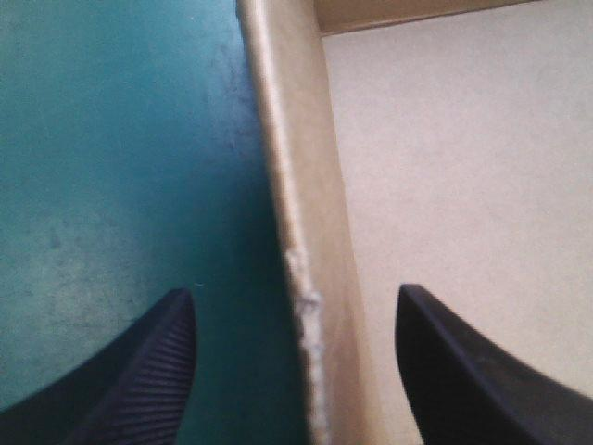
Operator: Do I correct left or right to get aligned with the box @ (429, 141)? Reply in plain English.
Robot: Aligning the TCP with the box @ (429, 141) requires a shift to the right.
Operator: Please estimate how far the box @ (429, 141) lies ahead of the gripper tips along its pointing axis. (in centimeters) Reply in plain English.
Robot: Ignoring sideways offset, the box @ (429, 141) is ahead of the fingertips along the tool axis by 8 centimeters.
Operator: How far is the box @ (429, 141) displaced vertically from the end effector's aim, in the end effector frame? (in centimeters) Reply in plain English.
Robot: On the wrist cam picture, the box @ (429, 141) is away from where the fingers aim, vertically, by 3 centimeters up.
